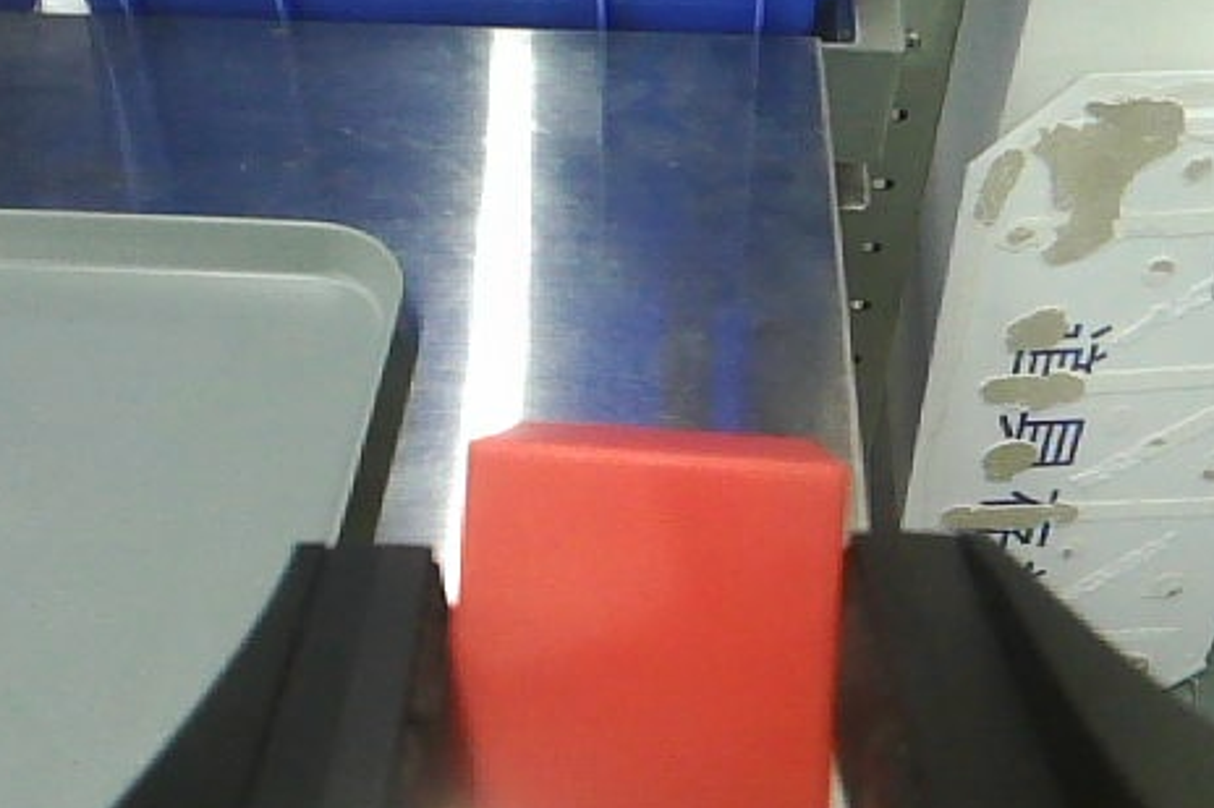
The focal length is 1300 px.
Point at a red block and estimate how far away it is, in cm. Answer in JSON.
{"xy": [644, 641], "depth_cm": 10.9}
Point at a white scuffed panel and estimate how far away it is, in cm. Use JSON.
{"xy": [1191, 322], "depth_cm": 91.6}
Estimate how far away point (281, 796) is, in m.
0.08
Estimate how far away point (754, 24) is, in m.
0.56
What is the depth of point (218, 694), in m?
0.09
